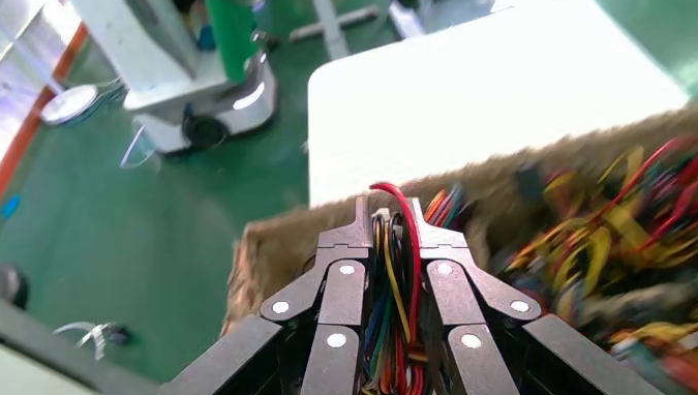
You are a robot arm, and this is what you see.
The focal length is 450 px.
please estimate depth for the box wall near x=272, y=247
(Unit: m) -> 0.321
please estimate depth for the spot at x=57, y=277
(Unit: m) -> 1.860
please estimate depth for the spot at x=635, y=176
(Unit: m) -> 0.271
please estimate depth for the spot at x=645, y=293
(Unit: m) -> 0.250
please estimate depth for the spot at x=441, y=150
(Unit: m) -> 0.694
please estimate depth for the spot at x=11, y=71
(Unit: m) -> 2.707
